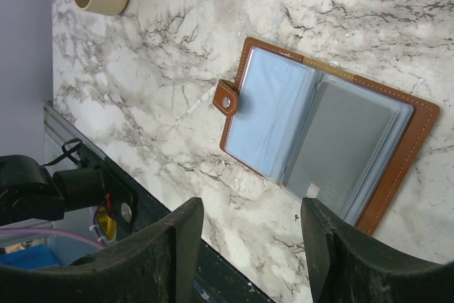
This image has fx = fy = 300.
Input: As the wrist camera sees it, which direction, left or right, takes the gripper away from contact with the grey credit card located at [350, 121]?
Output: left
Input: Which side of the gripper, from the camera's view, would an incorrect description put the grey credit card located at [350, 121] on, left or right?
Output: left
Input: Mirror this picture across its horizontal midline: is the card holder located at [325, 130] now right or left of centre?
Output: right
